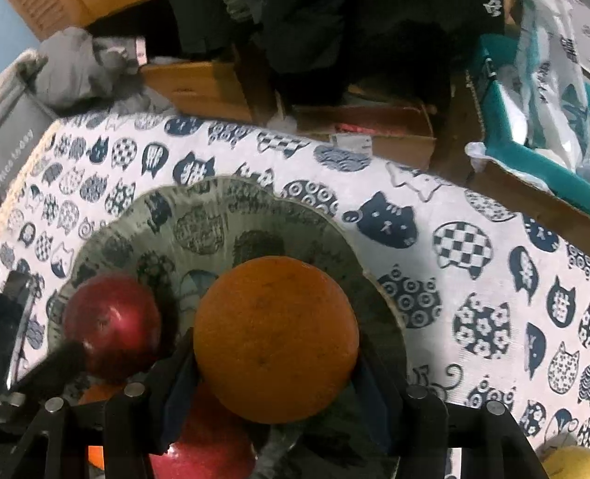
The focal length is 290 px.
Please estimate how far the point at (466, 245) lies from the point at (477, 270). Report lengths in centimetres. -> 1.7 centimetres
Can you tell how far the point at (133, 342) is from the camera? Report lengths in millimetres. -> 141 millimetres
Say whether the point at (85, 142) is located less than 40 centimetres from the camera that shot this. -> Yes
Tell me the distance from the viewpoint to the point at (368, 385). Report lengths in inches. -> 3.2 inches
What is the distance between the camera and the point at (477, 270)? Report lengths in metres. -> 0.147 metres
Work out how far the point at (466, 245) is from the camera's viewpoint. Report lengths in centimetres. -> 15.5 centimetres
